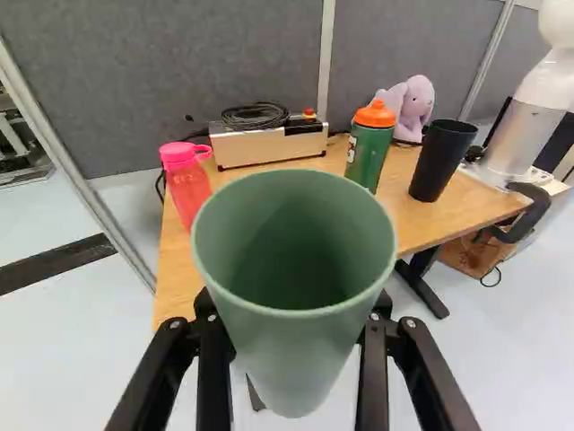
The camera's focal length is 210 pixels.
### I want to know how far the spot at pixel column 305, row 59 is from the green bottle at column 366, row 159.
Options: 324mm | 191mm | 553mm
553mm

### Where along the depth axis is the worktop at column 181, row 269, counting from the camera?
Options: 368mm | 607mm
368mm

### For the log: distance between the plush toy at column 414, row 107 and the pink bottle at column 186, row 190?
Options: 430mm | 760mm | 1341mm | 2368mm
760mm

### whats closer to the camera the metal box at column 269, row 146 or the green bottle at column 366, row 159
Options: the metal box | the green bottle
the green bottle

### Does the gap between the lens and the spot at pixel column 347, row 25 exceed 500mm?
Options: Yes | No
Yes

